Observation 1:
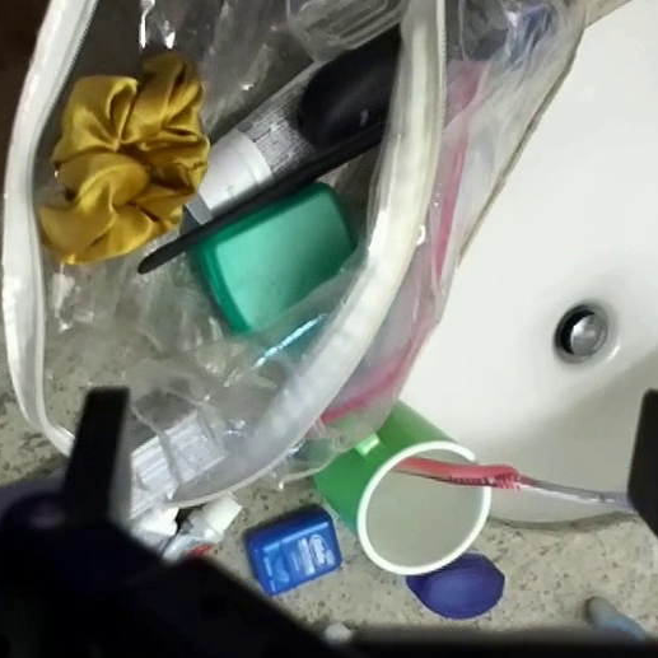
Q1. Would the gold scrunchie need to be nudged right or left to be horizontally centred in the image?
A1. right

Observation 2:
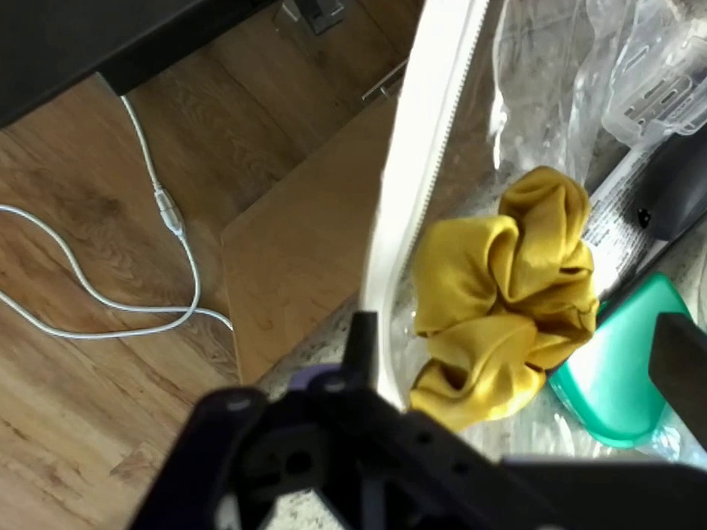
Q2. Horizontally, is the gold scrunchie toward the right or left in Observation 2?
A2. right

